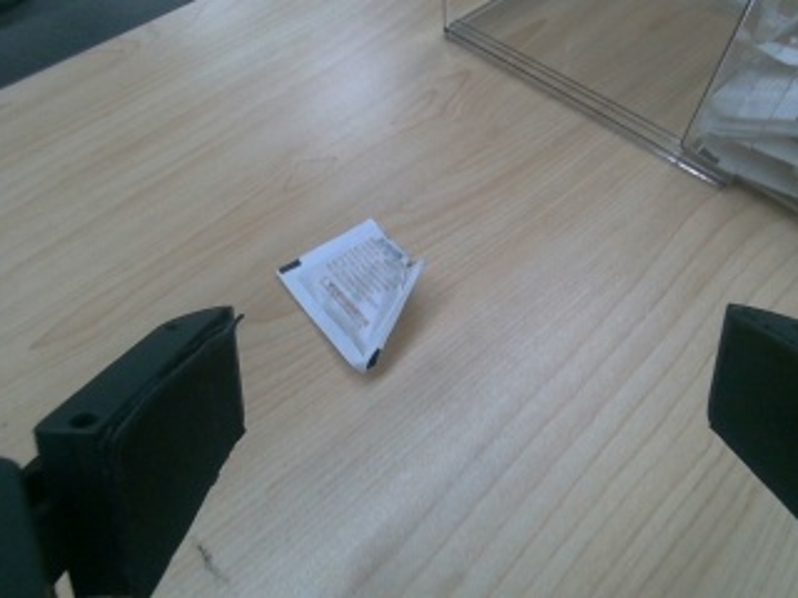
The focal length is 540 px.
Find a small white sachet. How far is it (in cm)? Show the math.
Pixel: (347, 280)
Edge pixels: (318, 323), (403, 250)
Size in pixels = sqrt((403 - 318)^2 + (323 - 250)^2) = 112 px
Actual size: about 4.6 cm
Depth = focal length * actual size / size in pixels = 540 * 4.6 / 112 = 22.2 cm
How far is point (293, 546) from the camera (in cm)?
17.6
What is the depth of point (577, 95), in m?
0.29
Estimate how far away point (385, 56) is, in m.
0.32
